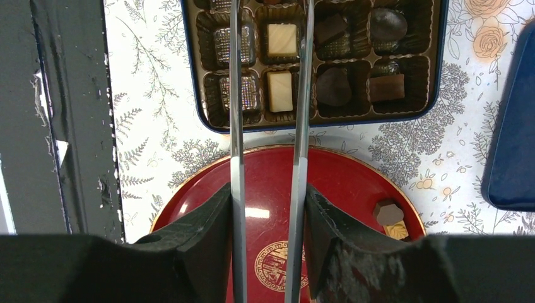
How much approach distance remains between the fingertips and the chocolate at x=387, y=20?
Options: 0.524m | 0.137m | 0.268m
0.137m
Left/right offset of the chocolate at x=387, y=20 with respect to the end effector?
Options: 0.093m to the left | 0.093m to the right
0.093m to the right
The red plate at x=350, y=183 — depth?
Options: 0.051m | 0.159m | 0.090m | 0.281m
0.281m
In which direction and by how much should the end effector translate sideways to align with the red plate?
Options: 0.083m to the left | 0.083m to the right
0.083m to the right
